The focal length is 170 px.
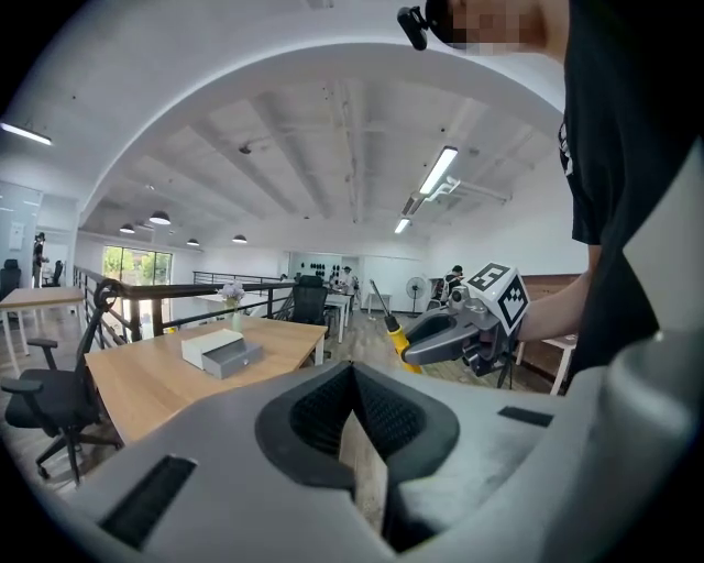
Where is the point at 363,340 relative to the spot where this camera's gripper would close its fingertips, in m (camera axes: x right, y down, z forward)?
(0.228, 1.102, 3.092)

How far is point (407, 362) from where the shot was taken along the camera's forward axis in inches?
8.08

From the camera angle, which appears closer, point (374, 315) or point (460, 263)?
point (460, 263)

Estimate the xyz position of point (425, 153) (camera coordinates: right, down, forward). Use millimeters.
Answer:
(1312, -2314, 2390)

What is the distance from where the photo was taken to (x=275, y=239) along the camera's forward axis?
580.9 centimetres

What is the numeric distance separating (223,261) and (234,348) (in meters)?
6.683

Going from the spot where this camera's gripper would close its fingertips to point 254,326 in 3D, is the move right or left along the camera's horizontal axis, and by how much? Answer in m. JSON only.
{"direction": "left", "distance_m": 0.714}

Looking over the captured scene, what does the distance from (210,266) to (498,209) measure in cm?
901.1

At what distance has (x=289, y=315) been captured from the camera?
227.3cm

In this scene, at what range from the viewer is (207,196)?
390.8 centimetres

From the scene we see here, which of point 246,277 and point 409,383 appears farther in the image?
point 246,277

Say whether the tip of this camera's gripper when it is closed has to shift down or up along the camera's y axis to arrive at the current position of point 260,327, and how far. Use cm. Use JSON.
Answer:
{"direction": "down", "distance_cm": 26.9}

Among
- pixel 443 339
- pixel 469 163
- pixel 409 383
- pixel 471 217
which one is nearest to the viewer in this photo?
pixel 409 383

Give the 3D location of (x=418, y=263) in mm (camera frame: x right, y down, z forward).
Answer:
(2456, -705, 5840)

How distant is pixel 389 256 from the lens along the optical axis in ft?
19.444

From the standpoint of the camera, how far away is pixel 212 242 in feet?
18.011

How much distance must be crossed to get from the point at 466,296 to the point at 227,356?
30.24 inches

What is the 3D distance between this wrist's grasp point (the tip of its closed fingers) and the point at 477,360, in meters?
0.218

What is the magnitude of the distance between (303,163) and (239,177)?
1.927 metres

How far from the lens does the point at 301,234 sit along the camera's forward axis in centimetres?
592.6

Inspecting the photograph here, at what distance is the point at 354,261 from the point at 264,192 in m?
3.759

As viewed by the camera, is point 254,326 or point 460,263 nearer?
point 254,326

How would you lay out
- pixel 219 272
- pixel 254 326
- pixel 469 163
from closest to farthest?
1. pixel 254 326
2. pixel 469 163
3. pixel 219 272

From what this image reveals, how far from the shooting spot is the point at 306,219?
5.961 meters

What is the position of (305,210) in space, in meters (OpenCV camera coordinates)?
(-1.742, -2.709, 5.840)

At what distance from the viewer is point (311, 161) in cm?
313.9

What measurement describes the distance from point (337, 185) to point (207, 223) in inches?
226.01
